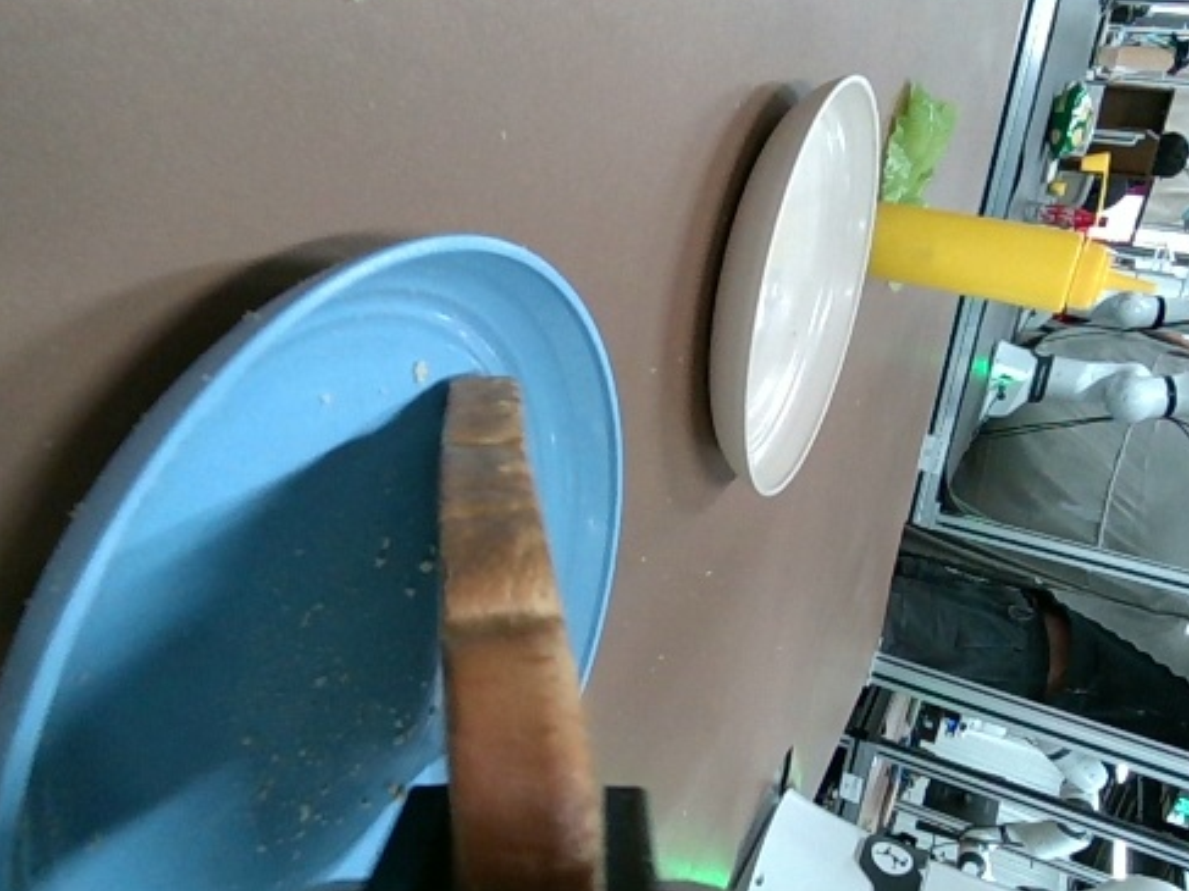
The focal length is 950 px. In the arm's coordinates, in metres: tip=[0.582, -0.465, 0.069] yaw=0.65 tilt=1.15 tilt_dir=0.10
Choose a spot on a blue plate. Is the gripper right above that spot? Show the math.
Blue plate: pixel (213, 726)
Where the gripper would land: (226, 701)
Error right in the picture ≈ -0.004 m
Error up in the picture ≈ -0.003 m
Picture right, in the arm's axes = (cos(yaw), sin(yaw)) = (cos(0.65), sin(0.65)) = (0.796, 0.605)
Picture up, in the arm's axes = (-sin(yaw), cos(yaw)) = (-0.605, 0.796)
Move = error right × picture right + error up × picture up = -0.004 × (0.796, 0.605) + (-0.003) × (-0.605, 0.796) = (-0.001, -0.005) m
Goal = tip + move = (0.582, -0.465) + (-0.001, -0.005) = (0.581, -0.470) m
Length of the move = √((-0.001)² + (-0.005)²) = 0.005 m
Lined up (within 0.02 m)? 0.005 < 0.02, so yes
